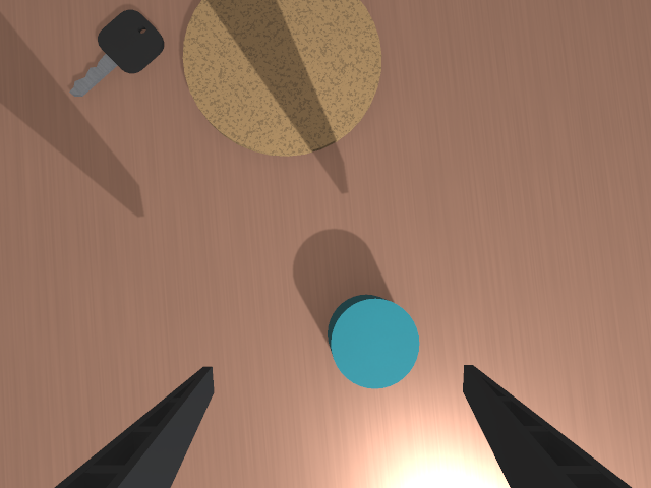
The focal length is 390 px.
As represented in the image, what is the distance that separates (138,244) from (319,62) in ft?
0.433

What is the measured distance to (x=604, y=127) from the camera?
0.216 m

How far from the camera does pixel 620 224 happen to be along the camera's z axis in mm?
213

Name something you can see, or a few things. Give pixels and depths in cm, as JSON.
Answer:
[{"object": "cylinder", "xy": [372, 341], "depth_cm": 17.6}, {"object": "key", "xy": [122, 49], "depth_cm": 20.1}, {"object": "coaster", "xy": [282, 70], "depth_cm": 20.4}]

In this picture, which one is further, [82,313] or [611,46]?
[611,46]

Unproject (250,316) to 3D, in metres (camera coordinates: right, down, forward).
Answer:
(-0.038, 0.037, 0.200)

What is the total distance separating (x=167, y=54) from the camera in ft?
0.673

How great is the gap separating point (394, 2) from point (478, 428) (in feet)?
0.756

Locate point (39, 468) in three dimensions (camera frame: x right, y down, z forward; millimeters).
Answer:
(-139, 109, 190)

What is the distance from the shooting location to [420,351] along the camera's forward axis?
203mm

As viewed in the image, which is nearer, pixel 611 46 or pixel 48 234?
pixel 48 234

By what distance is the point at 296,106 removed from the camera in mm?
203

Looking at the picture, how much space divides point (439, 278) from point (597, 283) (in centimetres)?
8.6

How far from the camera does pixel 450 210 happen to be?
208 millimetres

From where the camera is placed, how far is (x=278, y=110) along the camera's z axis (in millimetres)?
202

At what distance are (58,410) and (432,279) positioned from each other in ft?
0.648

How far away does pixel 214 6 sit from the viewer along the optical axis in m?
0.204
